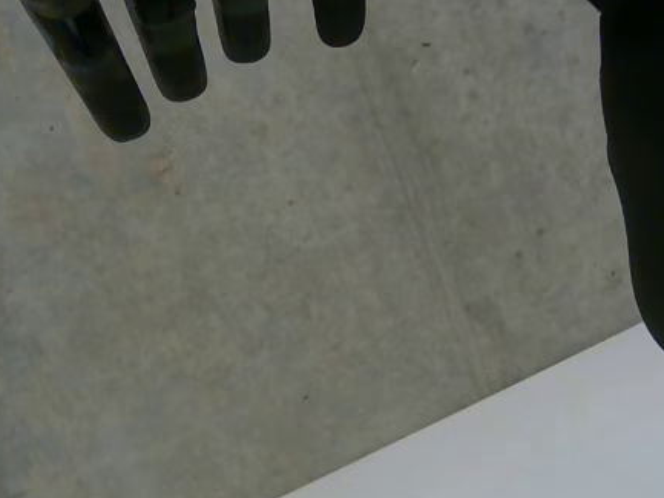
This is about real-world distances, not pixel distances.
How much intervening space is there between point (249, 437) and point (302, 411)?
69 mm

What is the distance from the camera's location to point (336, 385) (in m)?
0.71

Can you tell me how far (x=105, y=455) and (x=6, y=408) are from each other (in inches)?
4.56

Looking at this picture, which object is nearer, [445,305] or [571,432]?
[571,432]

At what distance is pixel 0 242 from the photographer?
2.111 ft

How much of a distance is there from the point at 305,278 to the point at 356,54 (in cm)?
25.9

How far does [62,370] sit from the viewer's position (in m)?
0.66

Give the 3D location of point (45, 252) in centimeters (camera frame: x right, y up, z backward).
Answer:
(-30.3, -0.4, -65.0)

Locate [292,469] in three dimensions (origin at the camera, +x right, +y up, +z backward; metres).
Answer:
(-0.048, -0.266, -0.715)

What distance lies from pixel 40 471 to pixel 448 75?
2.109ft

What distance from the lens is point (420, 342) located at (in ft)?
2.38

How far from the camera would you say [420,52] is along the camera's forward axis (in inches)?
27.30

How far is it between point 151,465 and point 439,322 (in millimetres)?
376

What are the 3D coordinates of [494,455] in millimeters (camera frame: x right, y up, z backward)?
(171, -219, -618)

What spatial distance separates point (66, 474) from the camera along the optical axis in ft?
2.22

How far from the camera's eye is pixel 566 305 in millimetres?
753

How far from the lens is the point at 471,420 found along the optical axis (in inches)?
27.78

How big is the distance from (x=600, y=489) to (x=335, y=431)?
1.038 feet

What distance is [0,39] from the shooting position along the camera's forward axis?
0.63 meters
